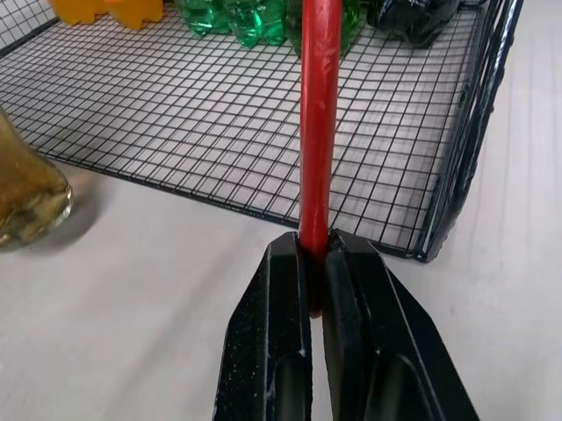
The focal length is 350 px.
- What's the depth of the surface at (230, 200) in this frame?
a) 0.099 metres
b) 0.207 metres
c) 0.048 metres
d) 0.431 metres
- b) 0.207 metres
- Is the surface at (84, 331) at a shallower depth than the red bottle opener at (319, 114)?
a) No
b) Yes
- a) No
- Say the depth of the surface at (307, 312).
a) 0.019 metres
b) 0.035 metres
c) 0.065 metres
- c) 0.065 metres
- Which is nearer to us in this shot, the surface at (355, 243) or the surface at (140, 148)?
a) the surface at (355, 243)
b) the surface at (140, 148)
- a) the surface at (355, 243)
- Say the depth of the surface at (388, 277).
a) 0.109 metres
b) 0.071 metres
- b) 0.071 metres
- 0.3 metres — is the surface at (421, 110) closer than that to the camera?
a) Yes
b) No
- a) Yes
